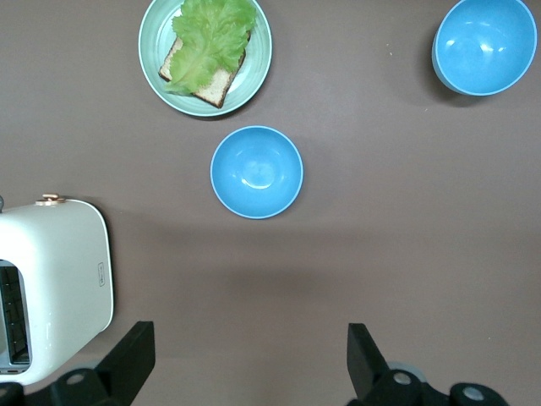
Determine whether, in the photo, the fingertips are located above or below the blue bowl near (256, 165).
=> below
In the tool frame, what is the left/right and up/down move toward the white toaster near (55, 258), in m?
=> 0.271 m left and 0.027 m down
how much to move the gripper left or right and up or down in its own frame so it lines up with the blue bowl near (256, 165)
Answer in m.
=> 0.016 m left and 0.096 m up
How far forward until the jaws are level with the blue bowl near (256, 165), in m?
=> about 0.361 m
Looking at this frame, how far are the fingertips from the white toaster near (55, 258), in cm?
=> about 37.1 cm
